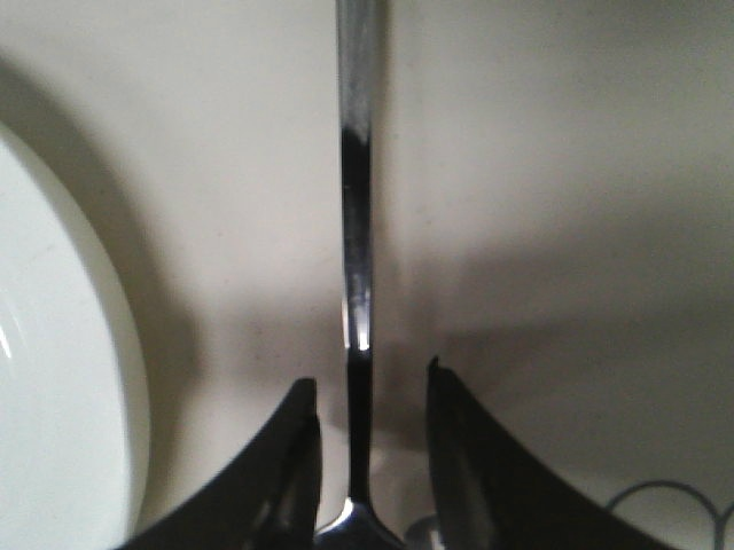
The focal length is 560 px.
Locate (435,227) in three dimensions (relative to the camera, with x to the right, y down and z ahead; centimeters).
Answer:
(1.6, -0.7, 12.3)

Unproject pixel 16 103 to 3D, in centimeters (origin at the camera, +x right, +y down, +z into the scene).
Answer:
(-8.4, -3.8, 13.8)

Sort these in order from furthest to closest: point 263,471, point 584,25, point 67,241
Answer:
point 67,241 → point 584,25 → point 263,471

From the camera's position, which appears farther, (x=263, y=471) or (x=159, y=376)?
(x=159, y=376)

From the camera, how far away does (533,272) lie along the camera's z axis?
11.9cm

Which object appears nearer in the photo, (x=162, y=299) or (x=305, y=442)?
(x=305, y=442)

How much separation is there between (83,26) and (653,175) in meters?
0.129

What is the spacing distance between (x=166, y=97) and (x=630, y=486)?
0.435 ft

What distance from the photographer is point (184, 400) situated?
5.59 inches

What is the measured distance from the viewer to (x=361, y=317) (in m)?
0.128

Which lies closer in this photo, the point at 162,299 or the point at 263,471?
the point at 263,471

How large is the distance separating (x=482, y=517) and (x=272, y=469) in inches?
1.15

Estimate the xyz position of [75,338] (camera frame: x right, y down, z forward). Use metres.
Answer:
(-0.074, 0.020, 0.145)

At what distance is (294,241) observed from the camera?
129 mm

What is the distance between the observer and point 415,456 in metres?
0.131

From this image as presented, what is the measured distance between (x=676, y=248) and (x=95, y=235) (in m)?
0.129

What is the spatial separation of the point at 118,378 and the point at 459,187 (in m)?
0.095

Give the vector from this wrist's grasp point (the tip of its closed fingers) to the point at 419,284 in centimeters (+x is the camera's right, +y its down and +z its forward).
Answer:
(0.9, -2.7, 0.9)

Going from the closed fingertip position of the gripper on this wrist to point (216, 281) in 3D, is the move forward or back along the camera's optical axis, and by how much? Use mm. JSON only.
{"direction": "forward", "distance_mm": 18}

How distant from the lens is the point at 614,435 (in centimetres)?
11.9

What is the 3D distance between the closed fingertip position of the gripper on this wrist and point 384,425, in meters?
0.016

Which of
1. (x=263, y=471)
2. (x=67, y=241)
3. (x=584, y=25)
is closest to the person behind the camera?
(x=263, y=471)

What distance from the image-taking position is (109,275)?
0.456 ft

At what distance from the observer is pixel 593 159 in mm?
114

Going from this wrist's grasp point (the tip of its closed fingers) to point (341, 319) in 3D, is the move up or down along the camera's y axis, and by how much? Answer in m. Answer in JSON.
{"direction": "up", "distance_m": 0.019}

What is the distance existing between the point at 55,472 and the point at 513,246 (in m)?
0.134

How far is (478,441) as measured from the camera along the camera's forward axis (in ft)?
0.279
